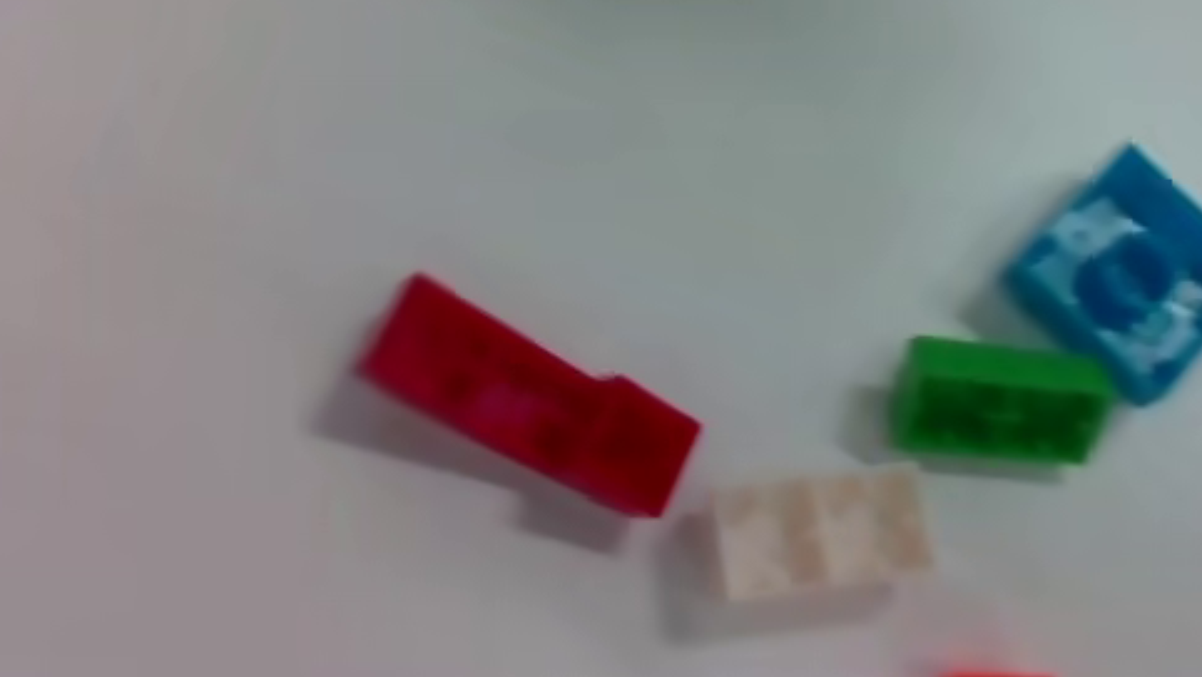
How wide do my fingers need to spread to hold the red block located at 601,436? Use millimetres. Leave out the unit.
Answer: 16
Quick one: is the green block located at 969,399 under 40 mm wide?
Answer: yes
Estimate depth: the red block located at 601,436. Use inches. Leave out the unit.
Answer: 8.8
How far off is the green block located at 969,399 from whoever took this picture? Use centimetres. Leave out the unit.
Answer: 23.5
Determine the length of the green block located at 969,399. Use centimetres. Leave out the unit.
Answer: 3.4
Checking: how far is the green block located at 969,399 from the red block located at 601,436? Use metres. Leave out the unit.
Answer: 0.057
